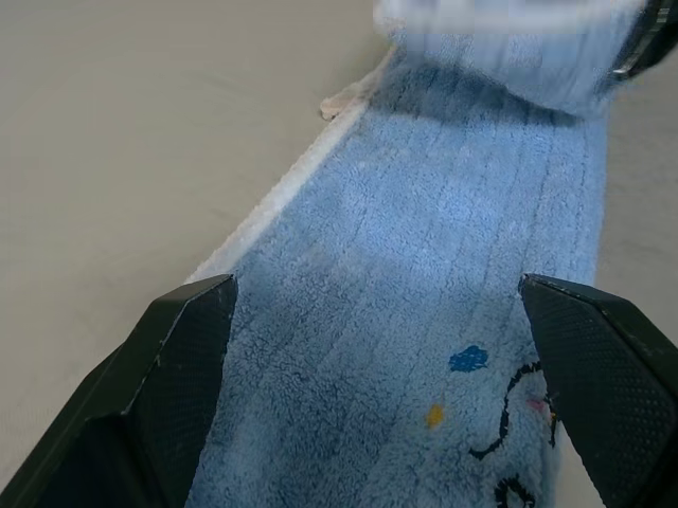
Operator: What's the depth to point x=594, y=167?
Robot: 155mm
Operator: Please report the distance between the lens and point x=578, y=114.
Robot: 155mm
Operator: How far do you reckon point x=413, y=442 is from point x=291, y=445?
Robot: 27mm
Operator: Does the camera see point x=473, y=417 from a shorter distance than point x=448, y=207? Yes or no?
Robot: yes
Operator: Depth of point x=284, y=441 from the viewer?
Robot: 93mm
